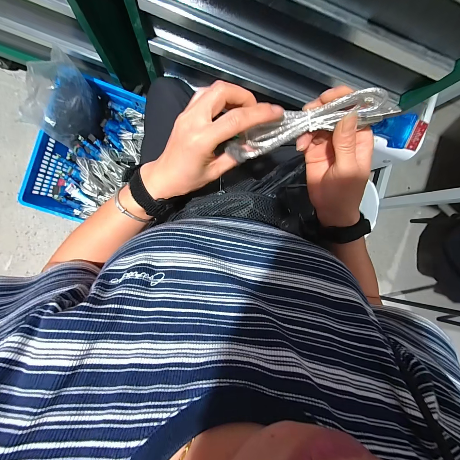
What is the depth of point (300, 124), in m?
0.20
